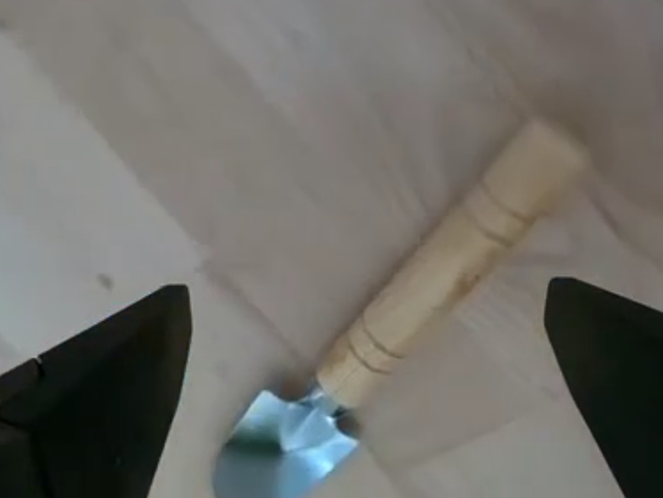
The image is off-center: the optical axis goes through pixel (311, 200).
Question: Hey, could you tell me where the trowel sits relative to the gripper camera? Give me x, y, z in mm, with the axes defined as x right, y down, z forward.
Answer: (-6, 75, 178)

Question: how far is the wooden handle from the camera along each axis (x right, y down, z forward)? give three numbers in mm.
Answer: (52, -8, 131)

